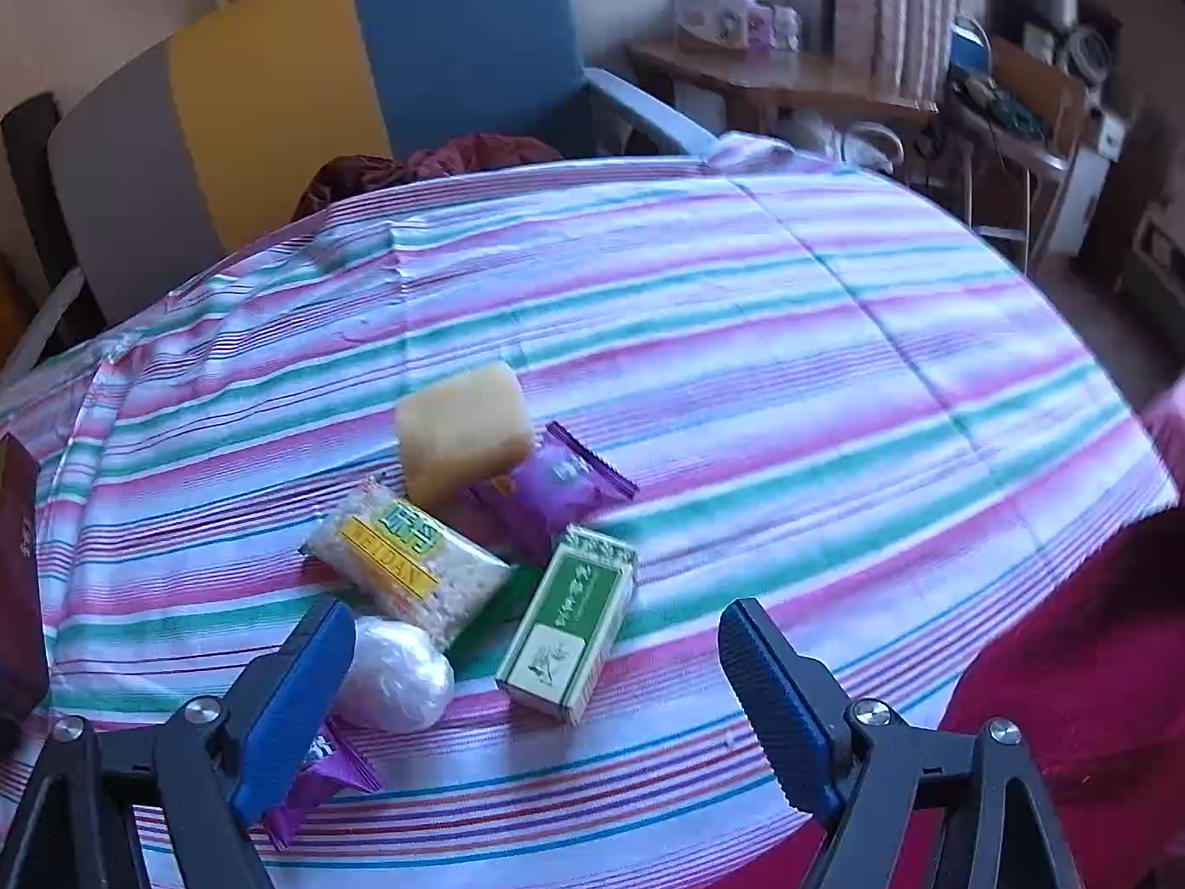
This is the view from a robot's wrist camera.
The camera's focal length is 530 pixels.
Prompt: Say which is nearer to the lens: the green-and-white box or the purple sachet. Reply in plain English.
Response: It looks like the green-and-white box is nearer.

Prompt: How wide does the green-and-white box measure in meters? Reply in plain English.
Response: That'd be about 0.035 m.

Prompt: Now determine: the white wrapped ball or the tan block, which is farther from the camera? Reply in plain English.
Response: The tan block is further.

Prompt: Roughly how far is the white wrapped ball at [394, 675] from the green-and-white box at [570, 637] in the actual scene in meters? Reply in plain English.
Response: That's roughly 0.066 m.

